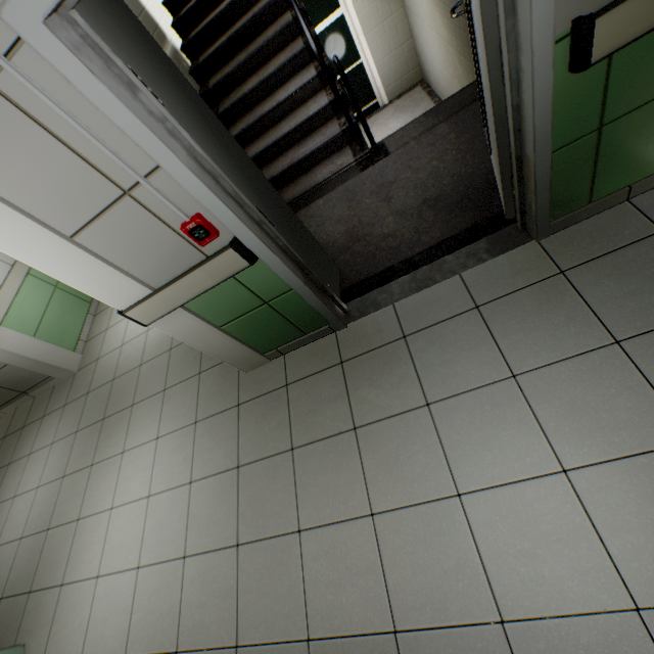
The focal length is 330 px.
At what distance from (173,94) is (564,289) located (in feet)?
7.55

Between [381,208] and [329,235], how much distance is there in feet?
1.79

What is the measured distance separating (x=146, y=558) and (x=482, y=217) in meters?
3.63

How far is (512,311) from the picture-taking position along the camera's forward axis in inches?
78.3

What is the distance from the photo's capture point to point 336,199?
11.1 ft

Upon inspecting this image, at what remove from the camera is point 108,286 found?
187 centimetres

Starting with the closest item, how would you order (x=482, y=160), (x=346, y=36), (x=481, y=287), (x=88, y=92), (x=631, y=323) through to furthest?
1. (x=88, y=92)
2. (x=631, y=323)
3. (x=481, y=287)
4. (x=482, y=160)
5. (x=346, y=36)

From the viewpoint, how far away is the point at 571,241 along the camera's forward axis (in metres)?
2.00

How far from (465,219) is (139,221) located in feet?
7.10

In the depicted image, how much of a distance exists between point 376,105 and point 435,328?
6973mm

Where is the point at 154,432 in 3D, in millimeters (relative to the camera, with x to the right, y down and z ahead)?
(-1666, 1023, 3164)

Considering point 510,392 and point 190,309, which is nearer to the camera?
point 510,392

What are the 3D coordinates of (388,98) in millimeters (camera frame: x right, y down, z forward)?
(1309, -4837, 6926)

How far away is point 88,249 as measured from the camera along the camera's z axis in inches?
66.1

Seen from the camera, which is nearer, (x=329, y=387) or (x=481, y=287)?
(x=481, y=287)

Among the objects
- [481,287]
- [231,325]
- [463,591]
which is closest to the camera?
[463,591]

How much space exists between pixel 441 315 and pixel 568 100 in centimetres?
123

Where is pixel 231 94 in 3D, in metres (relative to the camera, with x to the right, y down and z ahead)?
(-1.13, -2.75, 3.87)

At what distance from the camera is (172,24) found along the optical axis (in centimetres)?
401

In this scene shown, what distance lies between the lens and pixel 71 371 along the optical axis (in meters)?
4.55

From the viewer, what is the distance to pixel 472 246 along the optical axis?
233 cm

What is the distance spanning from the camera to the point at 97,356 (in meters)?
4.52

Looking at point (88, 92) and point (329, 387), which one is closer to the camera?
point (88, 92)
